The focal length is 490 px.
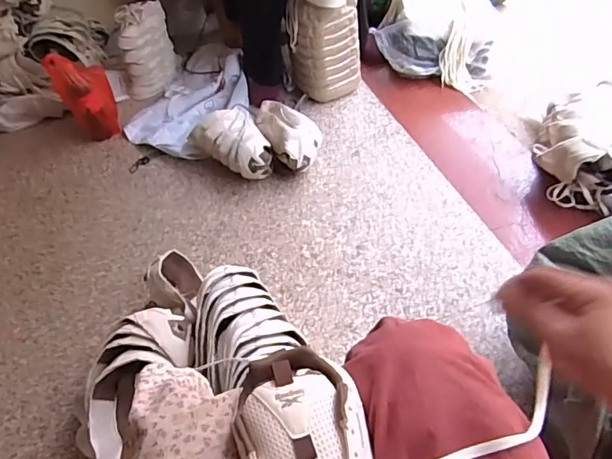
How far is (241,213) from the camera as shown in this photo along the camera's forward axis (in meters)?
1.21

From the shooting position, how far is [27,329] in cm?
105.5

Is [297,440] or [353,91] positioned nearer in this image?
[297,440]

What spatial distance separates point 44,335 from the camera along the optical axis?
3.403 feet

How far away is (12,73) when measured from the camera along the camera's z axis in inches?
63.98

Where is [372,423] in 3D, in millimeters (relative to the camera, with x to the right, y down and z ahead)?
(58, 169, 425)

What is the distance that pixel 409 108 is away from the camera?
1449mm

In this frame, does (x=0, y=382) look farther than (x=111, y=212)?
No

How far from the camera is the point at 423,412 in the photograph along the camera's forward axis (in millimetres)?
410

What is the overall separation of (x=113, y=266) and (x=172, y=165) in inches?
14.75

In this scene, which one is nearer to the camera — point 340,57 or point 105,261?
point 105,261

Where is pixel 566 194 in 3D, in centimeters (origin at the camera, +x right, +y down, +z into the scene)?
(55.9, -7.5, 106.9)

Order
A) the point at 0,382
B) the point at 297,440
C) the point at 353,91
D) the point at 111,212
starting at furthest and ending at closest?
the point at 353,91
the point at 111,212
the point at 0,382
the point at 297,440

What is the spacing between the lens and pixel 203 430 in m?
0.42

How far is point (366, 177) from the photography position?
1.23 m

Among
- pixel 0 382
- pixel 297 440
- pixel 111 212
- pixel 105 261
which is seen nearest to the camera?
pixel 297 440

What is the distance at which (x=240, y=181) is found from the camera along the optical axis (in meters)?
1.29

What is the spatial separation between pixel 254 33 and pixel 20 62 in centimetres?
83.9

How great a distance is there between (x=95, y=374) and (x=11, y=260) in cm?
56.1

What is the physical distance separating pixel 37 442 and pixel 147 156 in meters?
0.81

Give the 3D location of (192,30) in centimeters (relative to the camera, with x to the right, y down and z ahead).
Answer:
(-47.7, -83.8, 202.5)

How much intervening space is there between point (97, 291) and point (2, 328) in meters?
0.22

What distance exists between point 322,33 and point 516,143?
1.910 feet
